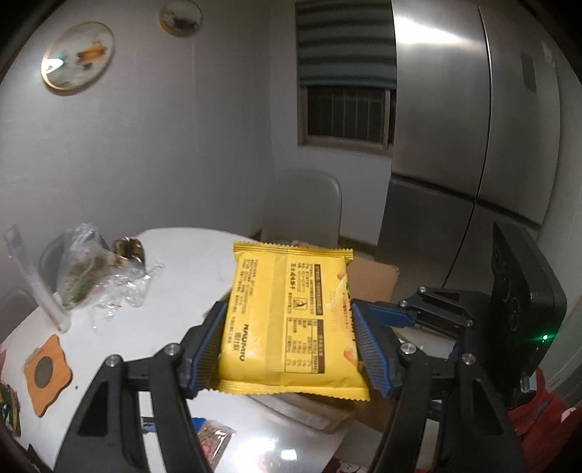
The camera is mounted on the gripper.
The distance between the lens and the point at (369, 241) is 198.1cm.
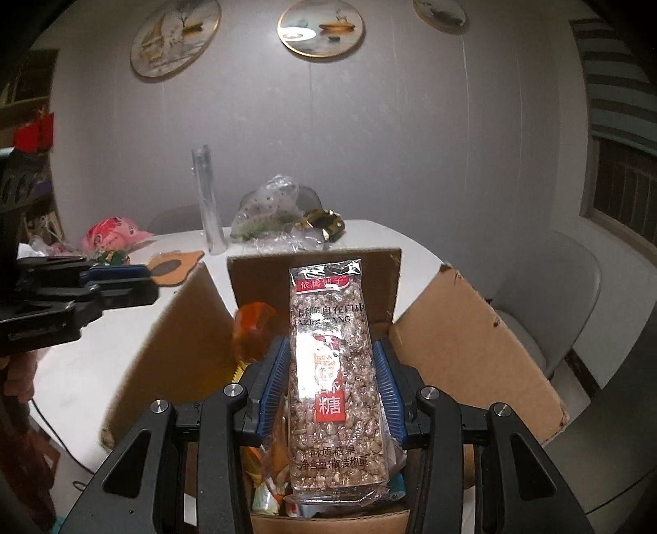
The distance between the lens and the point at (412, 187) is 117.4cm.
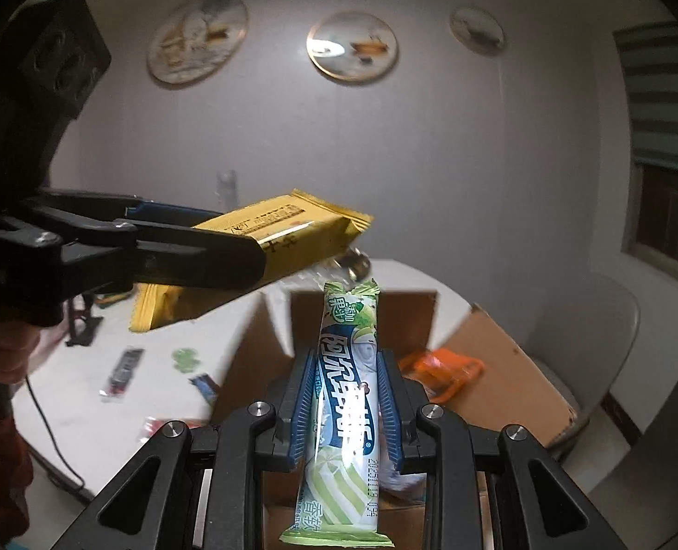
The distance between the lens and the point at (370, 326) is 12.8cm.
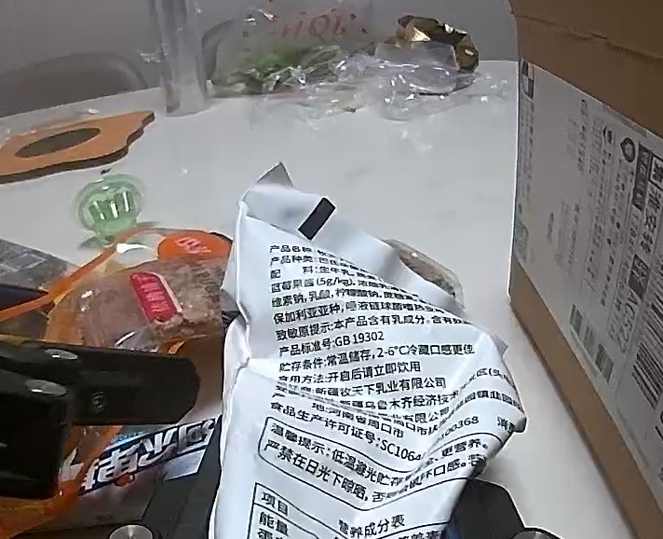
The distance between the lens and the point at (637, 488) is 12.2cm.
